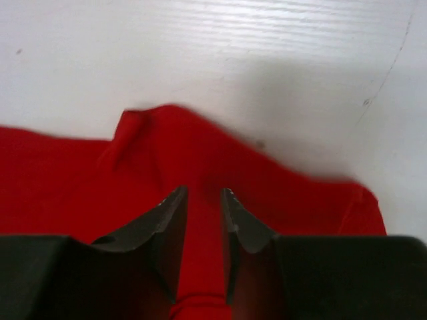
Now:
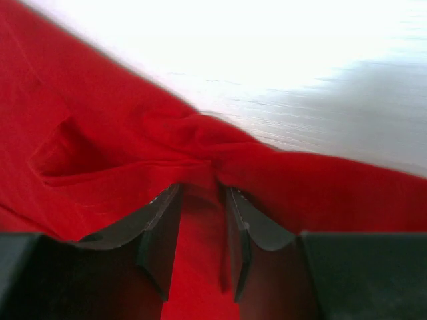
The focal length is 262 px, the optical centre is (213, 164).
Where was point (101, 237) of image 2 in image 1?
on the gripper
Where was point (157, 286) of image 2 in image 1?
on the gripper
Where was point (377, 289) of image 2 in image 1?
on the gripper
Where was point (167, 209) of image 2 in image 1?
on the gripper
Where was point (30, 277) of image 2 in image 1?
on the gripper
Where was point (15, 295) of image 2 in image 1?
on the gripper
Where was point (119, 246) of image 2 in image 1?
on the gripper
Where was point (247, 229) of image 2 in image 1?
on the gripper
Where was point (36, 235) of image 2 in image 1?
on the gripper
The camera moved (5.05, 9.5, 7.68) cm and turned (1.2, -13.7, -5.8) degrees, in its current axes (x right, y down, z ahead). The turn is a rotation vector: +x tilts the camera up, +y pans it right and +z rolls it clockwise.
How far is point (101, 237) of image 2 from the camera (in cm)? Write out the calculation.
In image 1: it moves with the camera, so can't triangulate
Estimated depth ~ 7.4 cm
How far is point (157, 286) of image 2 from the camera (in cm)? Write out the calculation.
In image 1: it moves with the camera, so can't triangulate
Estimated depth ~ 9.0 cm
